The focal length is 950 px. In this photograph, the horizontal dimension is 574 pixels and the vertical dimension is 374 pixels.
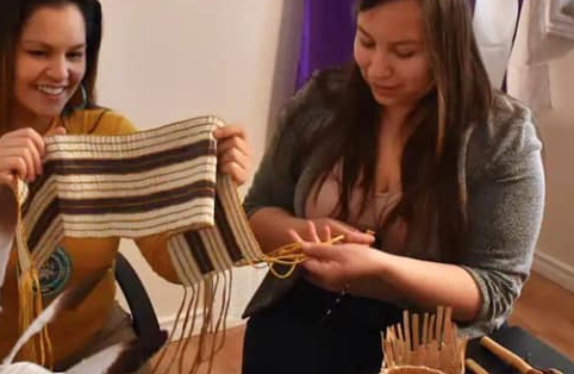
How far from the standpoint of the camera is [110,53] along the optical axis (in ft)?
7.61

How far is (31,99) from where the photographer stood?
1.50m

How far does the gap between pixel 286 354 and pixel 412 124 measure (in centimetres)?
45

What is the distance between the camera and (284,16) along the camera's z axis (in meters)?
2.53

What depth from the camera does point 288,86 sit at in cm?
261

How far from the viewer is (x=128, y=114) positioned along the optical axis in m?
2.40

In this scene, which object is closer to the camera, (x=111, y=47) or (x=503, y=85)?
(x=111, y=47)

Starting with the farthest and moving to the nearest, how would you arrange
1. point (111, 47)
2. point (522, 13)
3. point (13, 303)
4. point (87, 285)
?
point (522, 13) > point (111, 47) > point (13, 303) > point (87, 285)

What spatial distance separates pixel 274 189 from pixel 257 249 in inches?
19.9

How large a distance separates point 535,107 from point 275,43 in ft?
3.20

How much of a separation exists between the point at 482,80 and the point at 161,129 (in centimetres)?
61

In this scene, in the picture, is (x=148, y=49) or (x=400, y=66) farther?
(x=148, y=49)

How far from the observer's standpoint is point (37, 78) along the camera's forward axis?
1.49 meters

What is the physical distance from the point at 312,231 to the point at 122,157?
30cm

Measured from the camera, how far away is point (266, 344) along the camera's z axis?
65.7 inches

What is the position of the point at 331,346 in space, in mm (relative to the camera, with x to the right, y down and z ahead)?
(75, 268, 1597)

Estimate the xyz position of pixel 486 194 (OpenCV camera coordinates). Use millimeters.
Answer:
(324, 13, 1558)

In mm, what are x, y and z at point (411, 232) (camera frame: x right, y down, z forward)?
(202, 75, 1552)

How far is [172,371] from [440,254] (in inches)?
43.7

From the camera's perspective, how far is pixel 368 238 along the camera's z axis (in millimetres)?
1369

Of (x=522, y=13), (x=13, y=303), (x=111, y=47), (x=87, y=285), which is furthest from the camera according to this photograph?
(x=522, y=13)

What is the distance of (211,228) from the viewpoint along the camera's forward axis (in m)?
1.25

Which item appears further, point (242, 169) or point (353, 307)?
point (353, 307)
